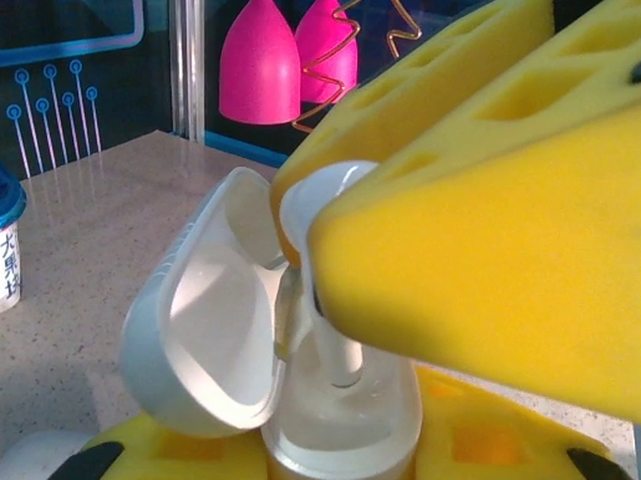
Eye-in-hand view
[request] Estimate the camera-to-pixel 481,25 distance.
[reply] 8.2 cm
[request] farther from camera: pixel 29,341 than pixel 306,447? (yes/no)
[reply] yes
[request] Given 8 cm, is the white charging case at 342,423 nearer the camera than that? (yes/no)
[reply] yes
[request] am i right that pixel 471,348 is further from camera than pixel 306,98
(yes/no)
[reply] no
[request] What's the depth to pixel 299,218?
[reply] 6.4 cm
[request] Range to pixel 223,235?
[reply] 7.6 cm
